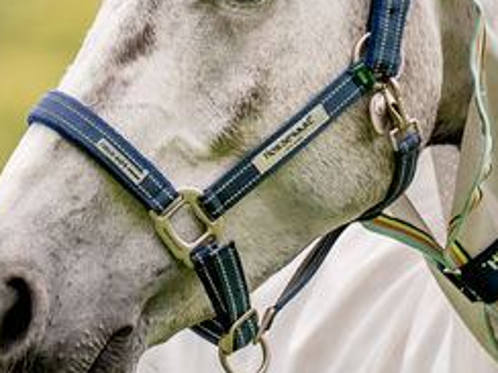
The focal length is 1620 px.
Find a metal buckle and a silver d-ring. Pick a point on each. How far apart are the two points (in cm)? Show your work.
Metal buckle: at (174, 237), depth ≈ 123.2 cm
Silver d-ring: at (229, 351), depth ≈ 129.1 cm
Offset in the image plane ≈ 10.5 cm
Depth offset = 129.1 - 123.2 = 5.9 cm
Total distance = sqrt(offset in the image plane^2 + depth offset^2) = sqrt(10.5^2 + 5.9^2) = 12.0 cm
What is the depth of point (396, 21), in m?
1.262
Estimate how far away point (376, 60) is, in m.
1.256
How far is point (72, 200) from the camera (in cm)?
121.9
